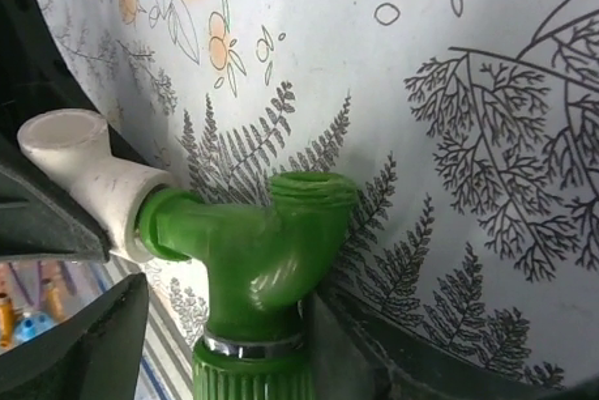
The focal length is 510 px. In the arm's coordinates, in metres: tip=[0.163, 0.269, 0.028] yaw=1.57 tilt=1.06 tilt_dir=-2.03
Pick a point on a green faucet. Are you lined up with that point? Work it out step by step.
Green faucet: pixel (256, 259)
Going straight down, the gripper lands at: (225, 282)
Gap right in the image ≈ 0.017 m
Gap up in the image ≈ 0.017 m
Image right, in the arm's axes = (cos(yaw), sin(yaw)) = (cos(1.57), sin(1.57)) = (0.001, 1.000)
Image up, in the arm's axes = (-sin(yaw), cos(yaw)) = (-1.000, 0.001)
Move = gap right · image right + gap up · image up = 0.017 · (0.001, 1.000) + 0.017 · (-1.000, 0.001) = (-0.017, 0.017) m
Goal = tip + move = (0.163, 0.269) + (-0.017, 0.017) = (0.146, 0.286) m
Distance to move = √((-0.017)² + 0.017²) = 0.024 m
Lined up (within 0.02 m)? 0.024 ≥ 0.02, so no
